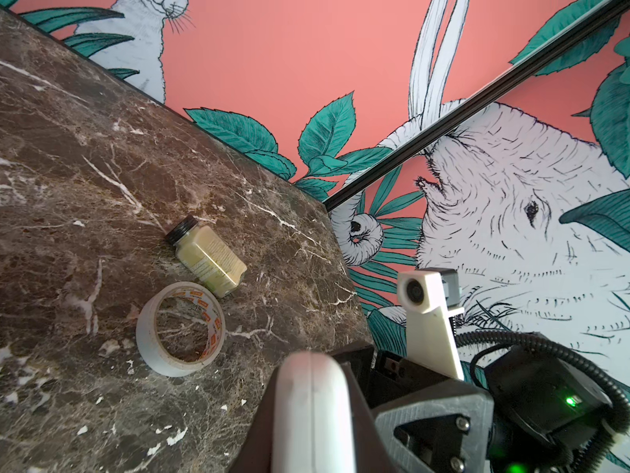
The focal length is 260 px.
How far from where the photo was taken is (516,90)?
2.327ft

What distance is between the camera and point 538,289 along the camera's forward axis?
604 mm

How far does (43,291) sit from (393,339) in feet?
2.42

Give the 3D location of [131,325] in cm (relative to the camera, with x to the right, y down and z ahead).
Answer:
(-18.5, 8.4, 26.8)

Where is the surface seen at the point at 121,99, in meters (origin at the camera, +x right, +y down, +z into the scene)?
(-0.288, -0.190, 0.384)

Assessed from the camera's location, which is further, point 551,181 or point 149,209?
point 551,181

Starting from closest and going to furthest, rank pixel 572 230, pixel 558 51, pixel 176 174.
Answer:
pixel 176 174
pixel 572 230
pixel 558 51

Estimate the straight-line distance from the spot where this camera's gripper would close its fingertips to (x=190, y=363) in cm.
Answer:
22.9

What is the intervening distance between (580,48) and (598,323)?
0.61m

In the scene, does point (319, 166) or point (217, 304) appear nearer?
point (217, 304)

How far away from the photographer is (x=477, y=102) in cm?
73.8

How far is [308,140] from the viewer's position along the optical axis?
2.271ft

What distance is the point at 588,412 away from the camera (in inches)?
7.70

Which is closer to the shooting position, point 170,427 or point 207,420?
point 170,427

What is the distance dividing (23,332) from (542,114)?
3.248 ft

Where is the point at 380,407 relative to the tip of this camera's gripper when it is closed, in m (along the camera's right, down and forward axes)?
(0.041, 0.047, 0.066)

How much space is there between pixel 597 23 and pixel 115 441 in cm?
111.7

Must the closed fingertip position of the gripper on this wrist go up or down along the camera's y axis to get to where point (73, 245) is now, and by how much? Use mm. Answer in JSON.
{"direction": "up", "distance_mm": 40}

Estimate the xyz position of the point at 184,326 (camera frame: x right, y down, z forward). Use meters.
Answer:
(-0.153, 0.098, 0.312)

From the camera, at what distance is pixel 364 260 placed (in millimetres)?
856

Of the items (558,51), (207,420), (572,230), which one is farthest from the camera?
(558,51)

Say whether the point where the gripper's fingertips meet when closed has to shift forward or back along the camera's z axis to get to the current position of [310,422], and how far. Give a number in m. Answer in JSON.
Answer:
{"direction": "back", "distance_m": 0.035}

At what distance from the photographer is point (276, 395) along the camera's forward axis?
7.2cm

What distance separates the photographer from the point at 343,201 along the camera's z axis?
92.9 cm

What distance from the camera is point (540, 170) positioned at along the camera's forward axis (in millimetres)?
646

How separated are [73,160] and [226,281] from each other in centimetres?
21.2

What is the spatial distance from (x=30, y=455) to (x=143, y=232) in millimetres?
203
